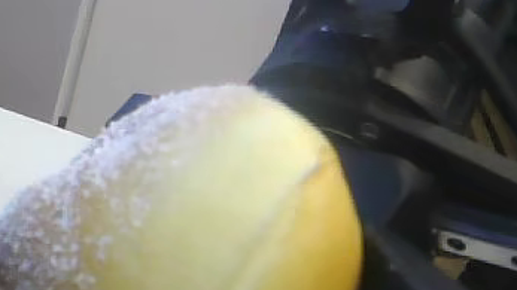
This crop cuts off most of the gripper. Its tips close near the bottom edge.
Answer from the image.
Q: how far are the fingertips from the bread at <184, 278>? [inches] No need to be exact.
1

